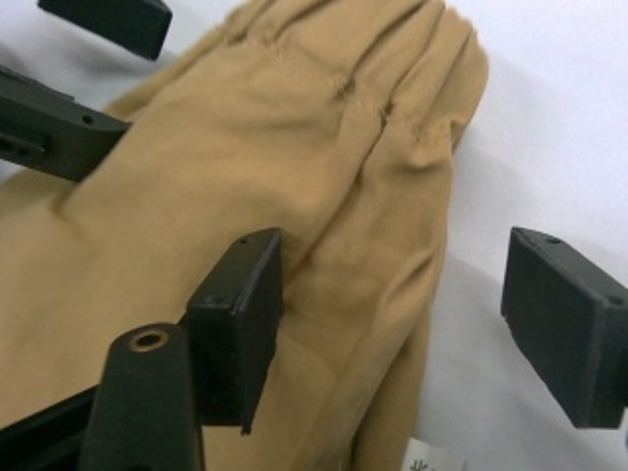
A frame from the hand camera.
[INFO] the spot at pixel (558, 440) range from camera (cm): 10
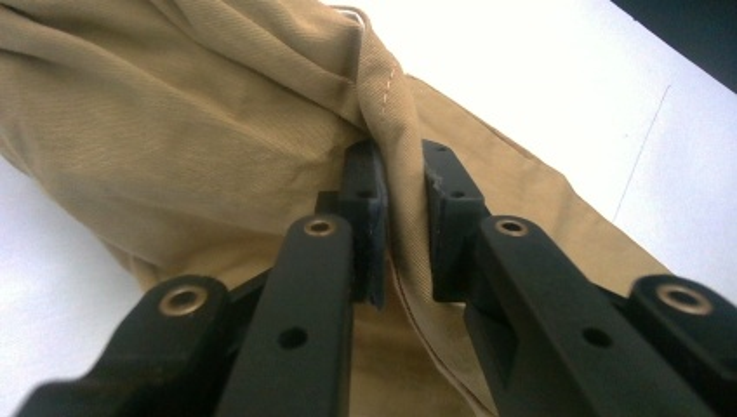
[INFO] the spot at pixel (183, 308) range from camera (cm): 6
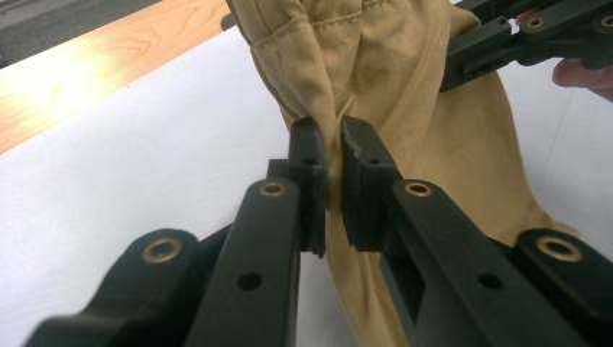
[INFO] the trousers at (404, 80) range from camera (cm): 11
